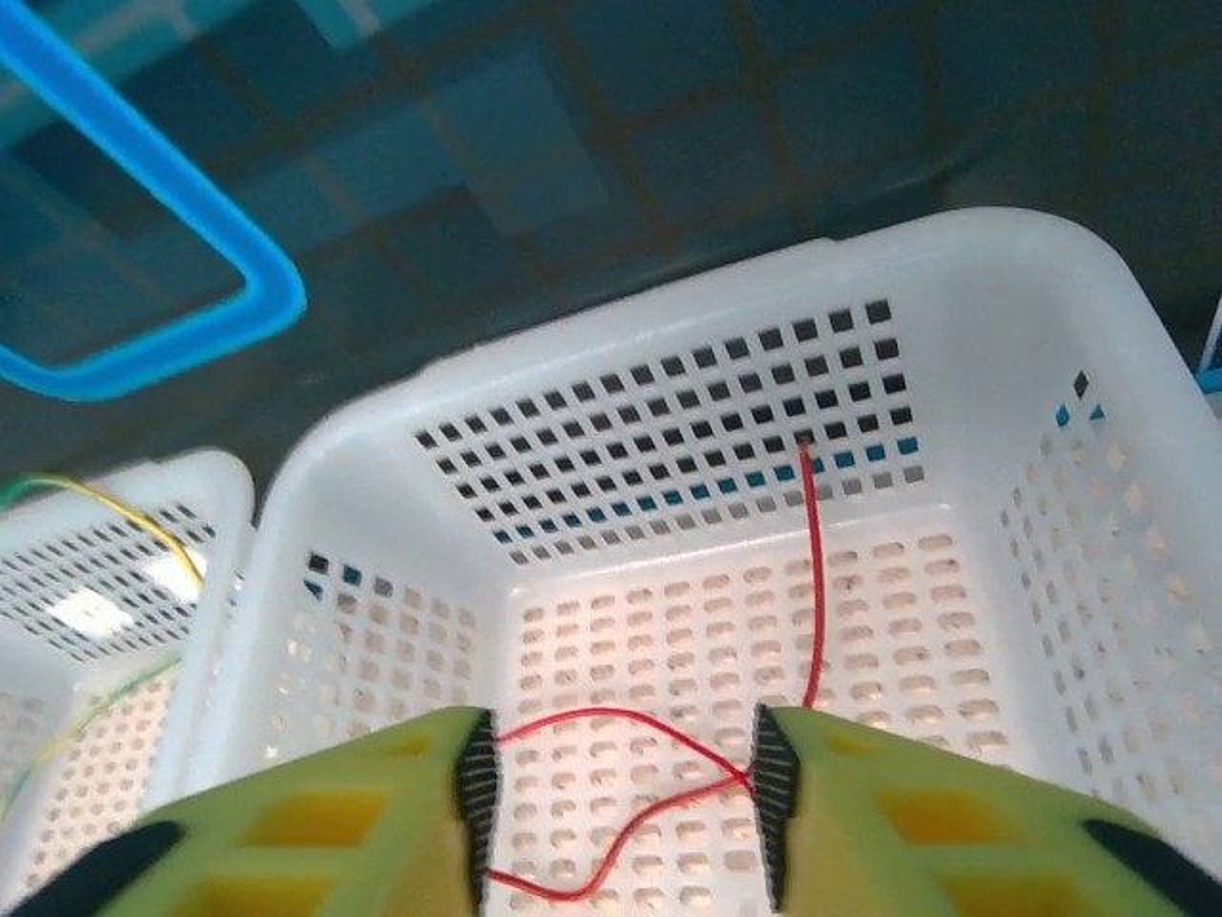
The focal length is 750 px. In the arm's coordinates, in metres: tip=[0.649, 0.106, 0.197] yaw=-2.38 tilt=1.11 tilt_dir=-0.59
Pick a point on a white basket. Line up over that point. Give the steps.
White basket: pixel (990, 390)
Spot straight below the gripper: (851, 877)
Gap right in the picture ≈ 0.069 m
Gap up in the picture ≈ 0.115 m
Picture right, in the arm's axes = (cos(yaw), sin(yaw)) = (cos(-2.38), sin(-2.38)) = (-0.724, -0.690)
Picture up, in the arm's axes = (-sin(yaw), cos(yaw)) = (0.690, -0.724)
Move = gap right × picture right + gap up × picture up = 0.069 × (-0.724, -0.690) + 0.115 × (0.690, -0.724) = (0.029, -0.131) m
Goal = tip + move = (0.649, 0.106) + (0.029, -0.131) = (0.678, -0.025) m
Distance to move = √(0.029² + (-0.131)²) = 0.134 m
Lined up before the move (within 0.02 m)? 0.134 ≥ 0.02, so no
